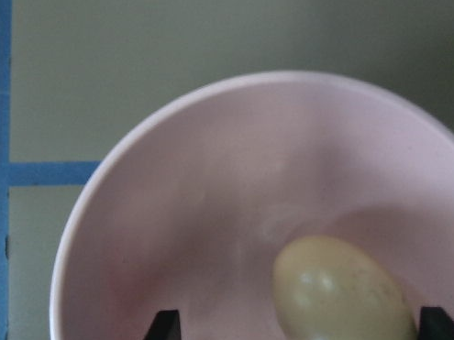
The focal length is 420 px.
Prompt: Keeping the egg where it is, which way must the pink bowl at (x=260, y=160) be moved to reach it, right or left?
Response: right

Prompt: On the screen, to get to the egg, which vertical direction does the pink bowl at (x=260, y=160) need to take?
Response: down

